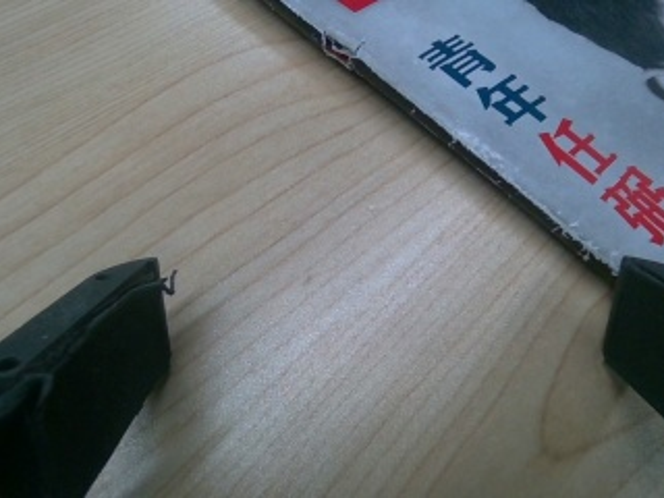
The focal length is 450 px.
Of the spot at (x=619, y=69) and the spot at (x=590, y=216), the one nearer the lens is the spot at (x=590, y=216).
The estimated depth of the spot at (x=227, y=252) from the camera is 10.5 cm.
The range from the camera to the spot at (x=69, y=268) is 10.3 cm.
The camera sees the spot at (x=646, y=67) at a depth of 12.2 cm.
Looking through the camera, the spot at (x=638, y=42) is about 12.6 cm away.
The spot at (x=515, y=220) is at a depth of 10.8 cm.
